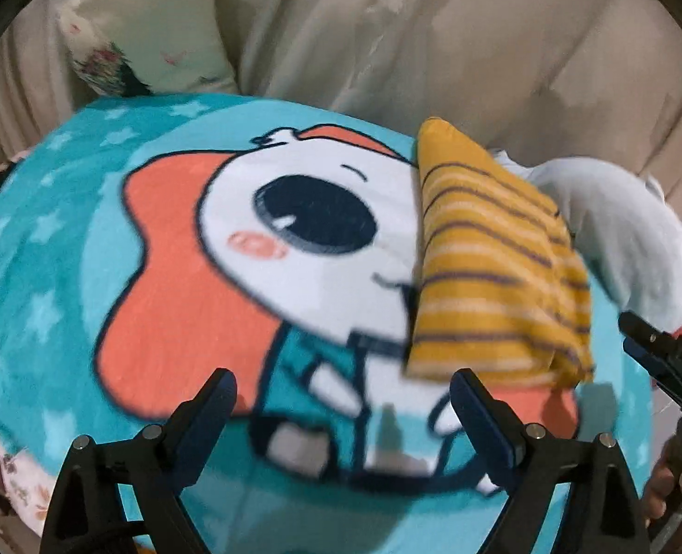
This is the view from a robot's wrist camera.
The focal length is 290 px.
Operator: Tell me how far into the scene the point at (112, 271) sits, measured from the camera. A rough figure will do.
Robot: 18cm.
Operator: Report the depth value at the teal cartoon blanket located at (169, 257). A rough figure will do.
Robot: 20cm.
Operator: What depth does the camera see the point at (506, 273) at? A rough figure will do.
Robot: 19cm.
